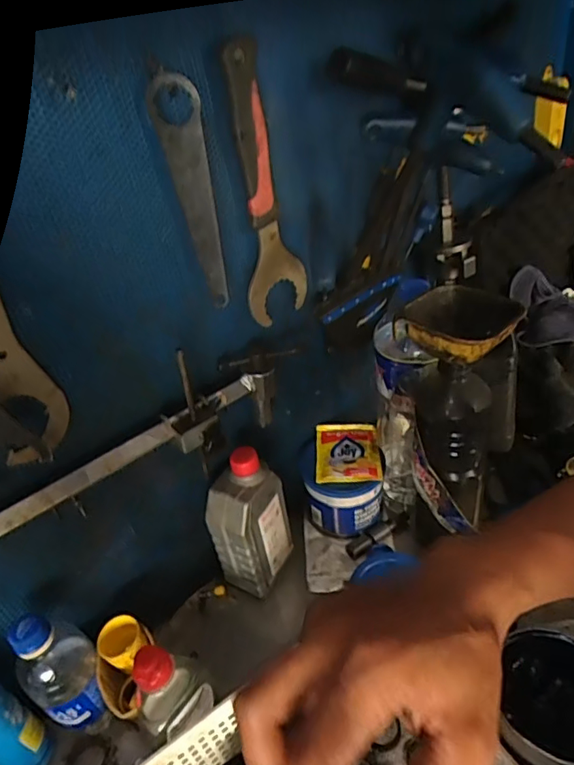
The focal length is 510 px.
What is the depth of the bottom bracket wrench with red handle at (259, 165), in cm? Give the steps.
Edge pixels: (238, 37), (270, 326)
True size ≈ 27.2 cm
Size in the image = √((270 − 238)² + (326 − 37)²) = 291 px
Depth = focal length × true size / size in the image = 510 × 27.2 / 291 = 47.7 cm
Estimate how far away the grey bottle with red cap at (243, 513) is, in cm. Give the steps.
Edge pixels: (234, 449), (262, 598)
True size ≈ 17.0 cm
Size in the image = √((262 − 234)² + (598 − 449)²) = 152 px
Depth = focal length × true size / size in the image = 510 × 17.0 / 152 = 57.0 cm
